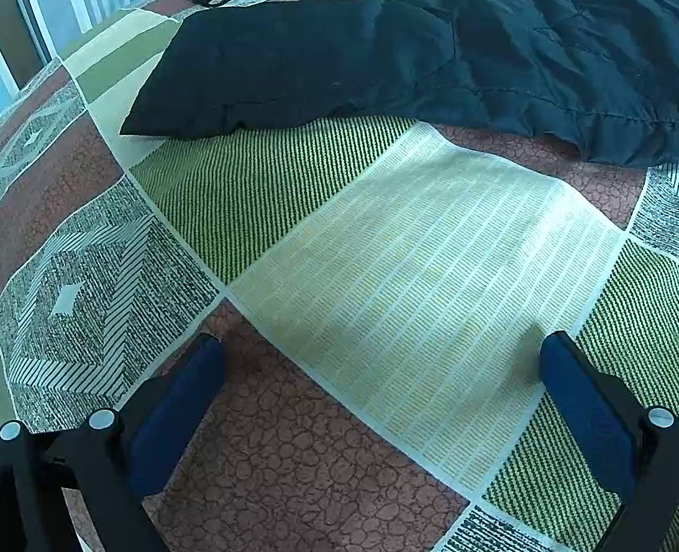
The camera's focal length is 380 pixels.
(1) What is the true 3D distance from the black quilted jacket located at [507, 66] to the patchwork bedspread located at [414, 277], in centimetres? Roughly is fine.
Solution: 11
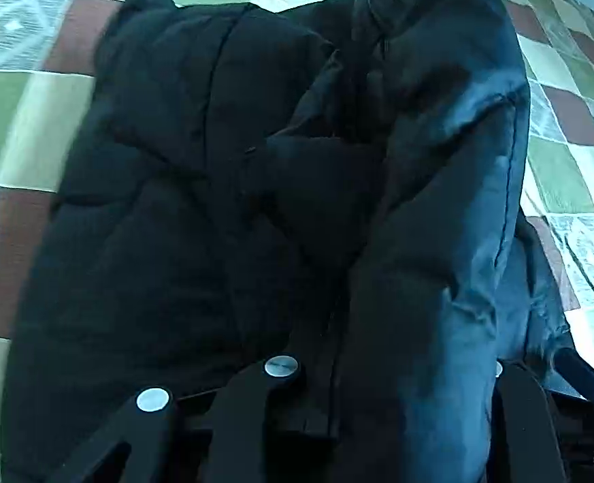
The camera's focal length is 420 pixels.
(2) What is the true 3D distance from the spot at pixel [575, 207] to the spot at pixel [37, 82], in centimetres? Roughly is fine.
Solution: 55
